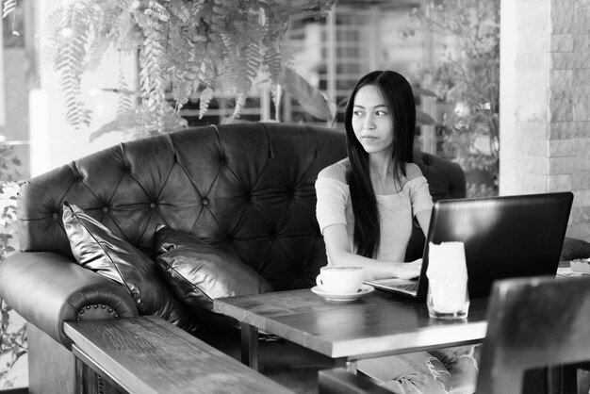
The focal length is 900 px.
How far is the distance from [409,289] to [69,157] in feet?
5.48

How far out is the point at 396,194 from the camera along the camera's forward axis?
2.50 meters

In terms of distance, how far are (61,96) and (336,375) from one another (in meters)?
1.86

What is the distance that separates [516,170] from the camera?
3342 mm

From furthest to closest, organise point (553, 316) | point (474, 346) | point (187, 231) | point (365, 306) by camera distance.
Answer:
point (187, 231), point (474, 346), point (365, 306), point (553, 316)

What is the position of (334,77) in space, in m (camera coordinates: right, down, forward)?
(0.24, -0.75, 5.63)

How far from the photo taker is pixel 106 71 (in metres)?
3.19

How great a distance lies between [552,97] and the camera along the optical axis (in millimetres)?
3178

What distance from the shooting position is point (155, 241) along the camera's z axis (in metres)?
2.72

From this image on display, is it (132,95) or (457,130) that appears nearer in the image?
(132,95)

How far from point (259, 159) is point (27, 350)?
0.94m

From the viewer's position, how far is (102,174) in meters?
2.72

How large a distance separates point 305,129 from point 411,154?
1.78 ft

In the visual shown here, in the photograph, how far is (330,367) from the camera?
221 centimetres

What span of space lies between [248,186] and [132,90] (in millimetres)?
590

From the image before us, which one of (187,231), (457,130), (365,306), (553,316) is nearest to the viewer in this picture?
(553,316)

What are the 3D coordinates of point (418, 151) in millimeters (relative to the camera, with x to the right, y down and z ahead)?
(448, -165, 3252)

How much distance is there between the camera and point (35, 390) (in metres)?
2.62

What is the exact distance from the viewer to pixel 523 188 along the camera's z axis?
332cm

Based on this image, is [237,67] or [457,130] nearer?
[237,67]

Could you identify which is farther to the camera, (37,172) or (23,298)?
(37,172)

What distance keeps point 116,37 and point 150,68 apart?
0.21 meters

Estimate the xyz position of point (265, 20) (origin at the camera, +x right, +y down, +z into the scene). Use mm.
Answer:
(-106, -630, 3209)
